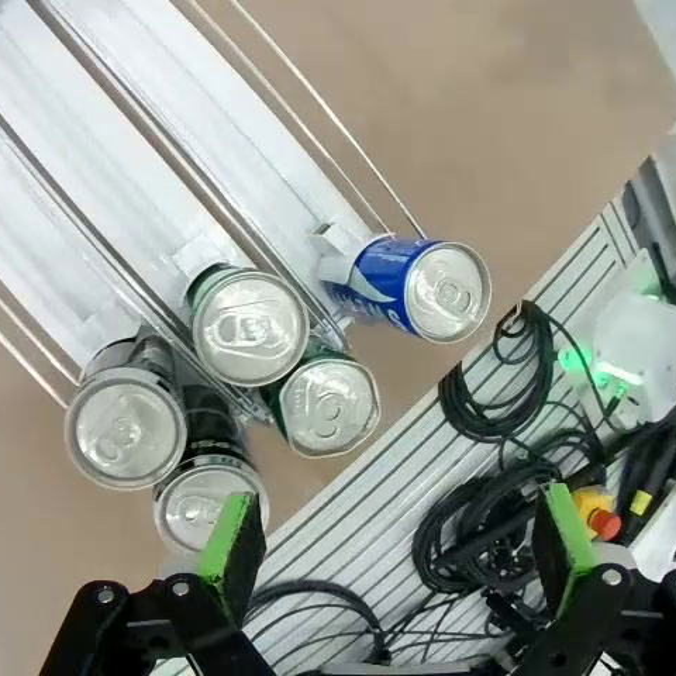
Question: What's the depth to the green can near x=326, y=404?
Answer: 23.9 cm or so.

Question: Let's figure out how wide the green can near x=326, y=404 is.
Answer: Close to 4.9 cm.

